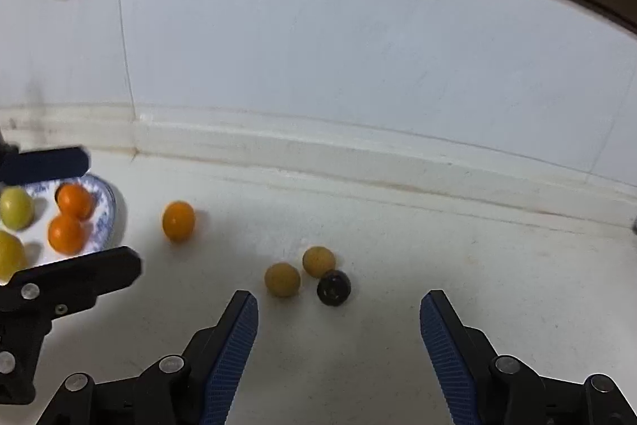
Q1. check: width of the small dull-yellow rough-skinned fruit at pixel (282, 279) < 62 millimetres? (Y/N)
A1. Y

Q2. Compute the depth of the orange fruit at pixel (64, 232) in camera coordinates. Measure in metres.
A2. 0.243

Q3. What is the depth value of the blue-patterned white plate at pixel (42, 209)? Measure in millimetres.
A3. 289

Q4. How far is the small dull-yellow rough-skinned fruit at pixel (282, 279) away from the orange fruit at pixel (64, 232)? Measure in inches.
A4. 8.3

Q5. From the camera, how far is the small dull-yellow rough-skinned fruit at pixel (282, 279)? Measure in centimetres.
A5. 25.1

